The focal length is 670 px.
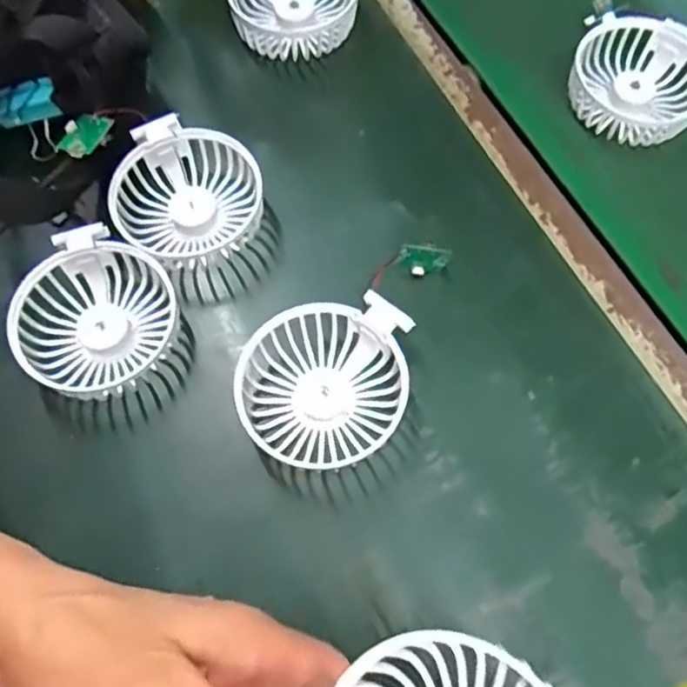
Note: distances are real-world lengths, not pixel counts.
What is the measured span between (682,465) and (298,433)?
0.675 feet

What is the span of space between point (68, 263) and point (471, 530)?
0.269m

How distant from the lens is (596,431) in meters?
0.366

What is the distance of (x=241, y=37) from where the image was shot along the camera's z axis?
468 millimetres

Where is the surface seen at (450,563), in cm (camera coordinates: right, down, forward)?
(5.4, 11.3, 34.3)

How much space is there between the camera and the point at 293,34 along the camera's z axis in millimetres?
445

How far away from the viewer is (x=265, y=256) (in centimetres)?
42.4

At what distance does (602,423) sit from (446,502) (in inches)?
3.81

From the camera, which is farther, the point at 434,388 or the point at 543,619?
the point at 434,388

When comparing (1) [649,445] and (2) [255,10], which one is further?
(2) [255,10]

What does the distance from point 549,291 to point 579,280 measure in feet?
0.067

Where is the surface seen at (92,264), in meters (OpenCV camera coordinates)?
(-0.148, -0.046, 0.395)

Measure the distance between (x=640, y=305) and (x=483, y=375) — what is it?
109 millimetres

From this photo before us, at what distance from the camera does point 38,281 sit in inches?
14.92

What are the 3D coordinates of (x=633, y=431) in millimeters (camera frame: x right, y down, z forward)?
(158, 48, 366)

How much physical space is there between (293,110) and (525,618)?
347mm

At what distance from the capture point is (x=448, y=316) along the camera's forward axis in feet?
1.297

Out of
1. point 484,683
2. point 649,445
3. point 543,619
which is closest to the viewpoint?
point 484,683

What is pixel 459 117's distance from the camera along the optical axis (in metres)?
0.455

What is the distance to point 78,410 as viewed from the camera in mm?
375

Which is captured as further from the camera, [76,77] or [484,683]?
[76,77]

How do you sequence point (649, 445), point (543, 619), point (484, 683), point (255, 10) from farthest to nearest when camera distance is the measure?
point (255, 10)
point (649, 445)
point (543, 619)
point (484, 683)

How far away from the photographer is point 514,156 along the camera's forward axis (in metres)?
0.445
